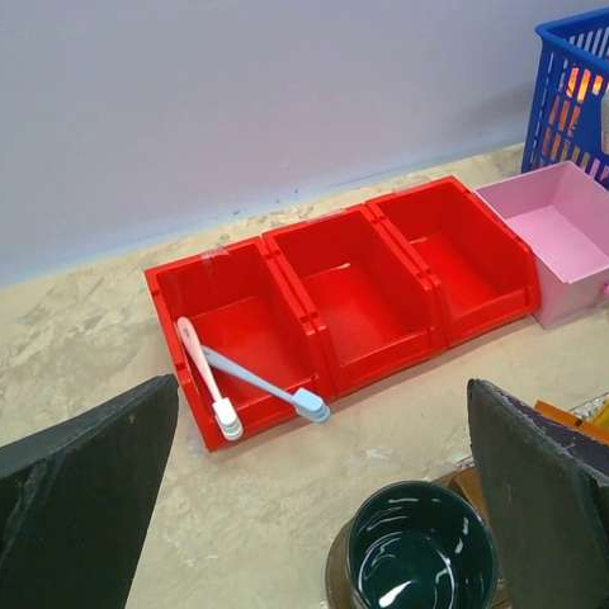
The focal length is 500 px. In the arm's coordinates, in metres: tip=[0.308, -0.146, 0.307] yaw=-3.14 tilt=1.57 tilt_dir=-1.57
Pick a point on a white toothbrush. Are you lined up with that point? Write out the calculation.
White toothbrush: pixel (229, 421)
Spot straight below the gripper: (335, 588)
Offset right in the picture: about -0.085 m
Offset up in the picture: about 0.112 m
Picture right, in the arm's axes = (cos(yaw), sin(yaw)) = (cos(-3.14), sin(-3.14)) = (-1.000, -0.002)
Picture up, in the arm's axes = (-sin(yaw), cos(yaw)) = (0.002, -1.000)
Move = offset right * picture right + offset up * picture up = -0.085 * (-1.000, -0.002) + 0.112 * (0.002, -1.000) = (0.085, -0.112) m
Goal = tip + move = (0.308, -0.146) + (0.085, -0.112) = (0.393, -0.258) m
Length of the move = sqrt(0.085^2 + (-0.112)^2) = 0.141 m
Lined up (within 0.02 m)? 0.141 >= 0.02, so no
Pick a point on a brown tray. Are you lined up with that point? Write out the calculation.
Brown tray: pixel (464, 482)
Spot straight below the gripper: (335, 588)
Offset right in the picture: about 0.085 m
Offset up in the picture: about 0.049 m
Picture right, in the arm's axes = (cos(yaw), sin(yaw)) = (cos(-3.14), sin(-3.14)) = (-1.000, -0.002)
Picture up, in the arm's axes = (-sin(yaw), cos(yaw)) = (0.002, -1.000)
Move = offset right * picture right + offset up * picture up = 0.085 * (-1.000, -0.002) + 0.049 * (0.002, -1.000) = (-0.085, -0.049) m
Goal = tip + move = (0.308, -0.146) + (-0.085, -0.049) = (0.223, -0.195) m
Length of the move = sqrt((-0.085)^2 + (-0.049)^2) = 0.098 m
Lined up (within 0.02 m)? 0.098 >= 0.02, so no
